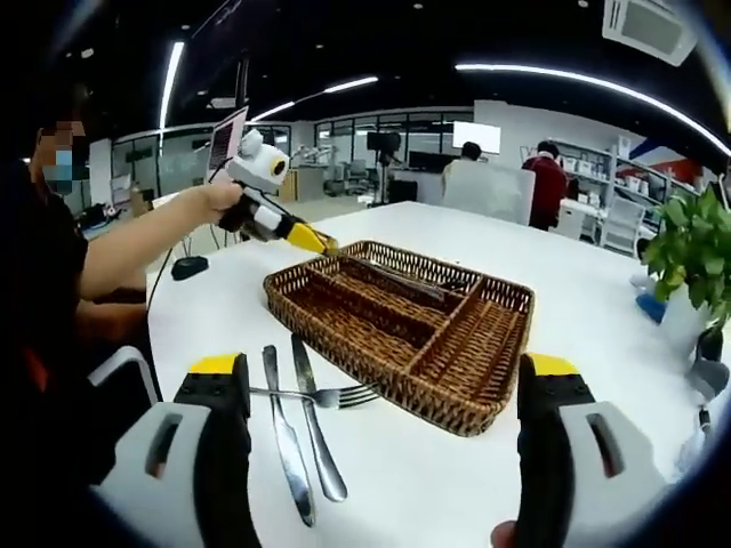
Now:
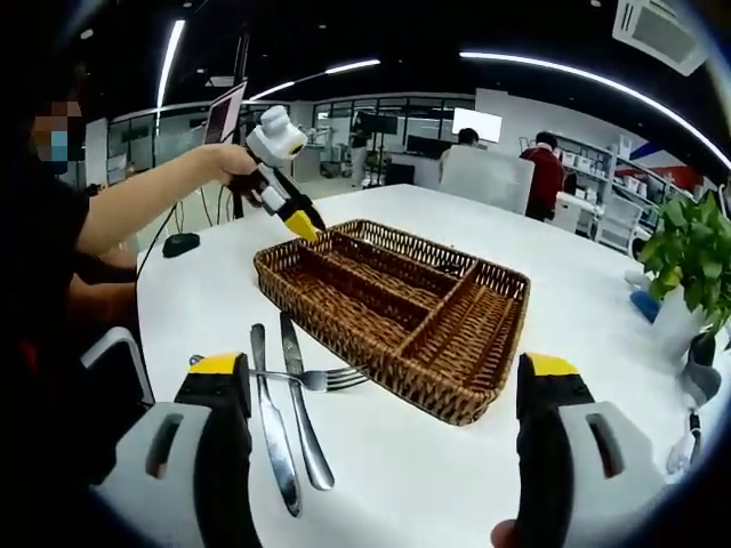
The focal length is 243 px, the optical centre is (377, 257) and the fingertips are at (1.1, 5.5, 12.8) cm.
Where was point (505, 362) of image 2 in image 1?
[511, 375]
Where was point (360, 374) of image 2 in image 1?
[371, 391]
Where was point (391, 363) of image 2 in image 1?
[400, 380]
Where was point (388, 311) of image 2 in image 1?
[397, 330]
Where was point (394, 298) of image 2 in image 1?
[402, 317]
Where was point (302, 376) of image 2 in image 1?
[314, 394]
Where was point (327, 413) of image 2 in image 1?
[339, 430]
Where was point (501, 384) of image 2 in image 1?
[507, 396]
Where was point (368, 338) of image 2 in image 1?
[378, 357]
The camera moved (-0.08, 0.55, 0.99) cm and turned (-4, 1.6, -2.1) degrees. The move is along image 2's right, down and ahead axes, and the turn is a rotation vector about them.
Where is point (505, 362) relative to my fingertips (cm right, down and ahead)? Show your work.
Match in image 1: (511, 375)
Lens distortion: too large to triangulate
Depth by eye ≈ 19.3 cm
Right of the camera ≈ 12.2 cm
Down from the camera ≈ 10.1 cm
Offset = (right, down, depth) - fingertips = (12.2, 10.1, 19.3) - (1.1, 5.5, 12.8) = (11.1, 4.6, 6.5) cm
Between the fingers? no
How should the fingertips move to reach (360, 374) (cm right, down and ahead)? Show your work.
Match in image 1: (371, 391)
Lens distortion: too large to triangulate
Depth by eye ≈ 22.6 cm
Right of the camera ≈ -1.8 cm
Down from the camera ≈ 12.0 cm
Offset = (right, down, depth) - fingertips = (-1.8, 12.0, 22.6) - (1.1, 5.5, 12.8) = (-2.9, 6.5, 9.8) cm
Between the fingers? no
